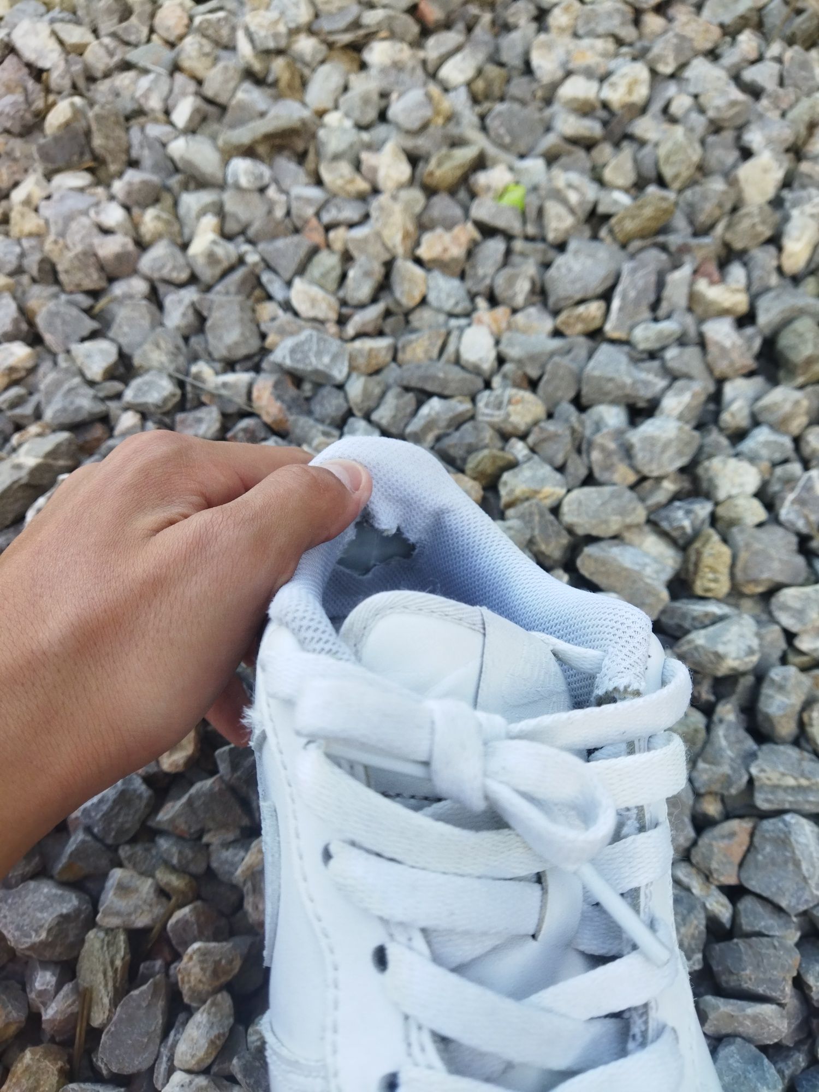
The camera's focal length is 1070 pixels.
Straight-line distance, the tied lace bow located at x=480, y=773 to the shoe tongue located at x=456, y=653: 0.040 m.
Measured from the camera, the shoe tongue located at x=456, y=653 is 0.285 m away.
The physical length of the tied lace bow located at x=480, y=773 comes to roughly 0.110 m.
